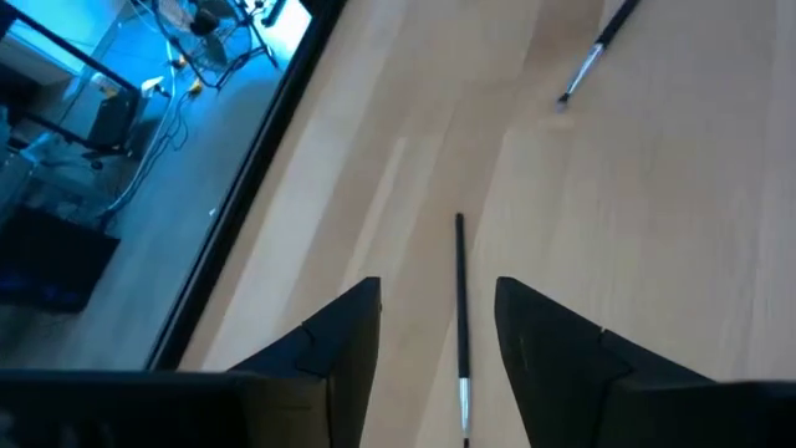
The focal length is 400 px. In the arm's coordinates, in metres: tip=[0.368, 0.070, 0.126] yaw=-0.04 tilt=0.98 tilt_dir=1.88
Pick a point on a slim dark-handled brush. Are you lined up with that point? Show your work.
Slim dark-handled brush: at (460, 310)
Where the gripper would land, going straight down: (541, 383)
Error right in the picture ≈ -0.040 m
Error up in the picture ≈ 0.046 m
Picture right, in the arm's axes = (cos(yaw), sin(yaw)) = (cos(-0.04), sin(-0.04)) = (0.999, -0.040)
Picture up, in the arm's axes = (-sin(yaw), cos(yaw)) = (0.040, 0.999)
Move = error right × picture right + error up × picture up = -0.040 × (0.999, -0.040) + 0.046 × (0.040, 0.999) = (-0.038, 0.048) m
New position = tip + move = (0.368, 0.070) + (-0.038, 0.048) = (0.330, 0.118) m
Length of the move = √((-0.038)² + 0.048²) = 0.061 m
Lined up (within 0.02 m)? 0.061 ≥ 0.02, so no
